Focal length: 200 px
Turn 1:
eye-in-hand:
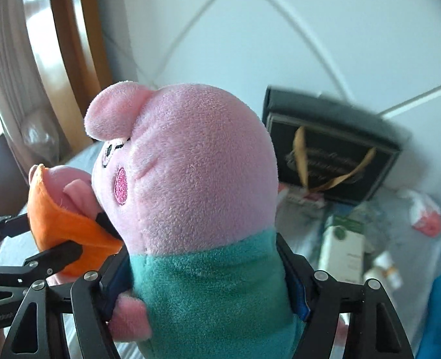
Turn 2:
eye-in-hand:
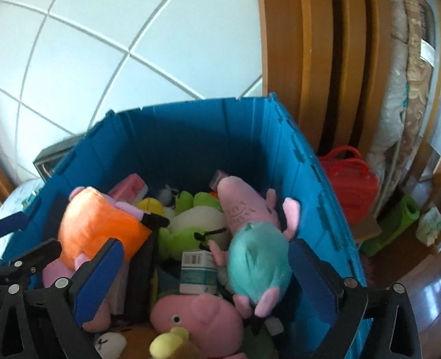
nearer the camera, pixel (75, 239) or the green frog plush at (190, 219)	Pixel (75, 239)
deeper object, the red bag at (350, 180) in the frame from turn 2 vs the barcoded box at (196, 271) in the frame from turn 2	The red bag
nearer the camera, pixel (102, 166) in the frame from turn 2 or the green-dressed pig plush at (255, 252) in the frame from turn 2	The green-dressed pig plush at (255, 252) in the frame from turn 2
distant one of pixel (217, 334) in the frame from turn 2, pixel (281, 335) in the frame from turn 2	Pixel (281, 335) in the frame from turn 2
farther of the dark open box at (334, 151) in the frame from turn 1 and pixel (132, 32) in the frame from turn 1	Pixel (132, 32) in the frame from turn 1
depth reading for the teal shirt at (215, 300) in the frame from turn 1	0.072 m
